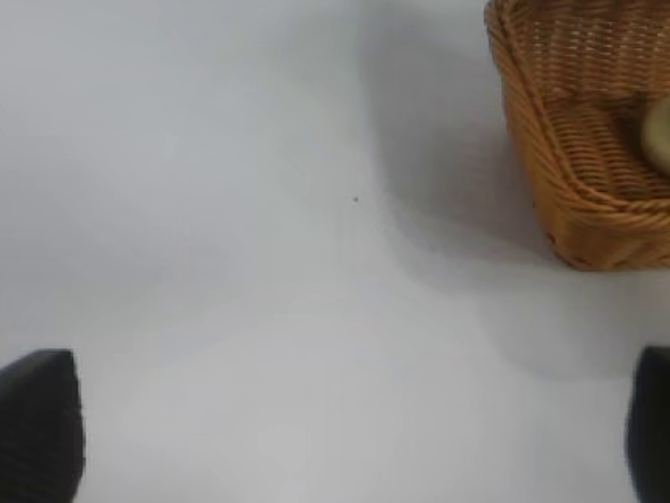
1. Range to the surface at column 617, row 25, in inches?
20.0 in
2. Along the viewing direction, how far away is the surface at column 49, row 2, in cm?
59.8 cm
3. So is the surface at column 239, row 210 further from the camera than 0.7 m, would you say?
no
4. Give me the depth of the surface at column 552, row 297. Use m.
0.446 m
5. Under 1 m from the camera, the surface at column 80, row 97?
yes
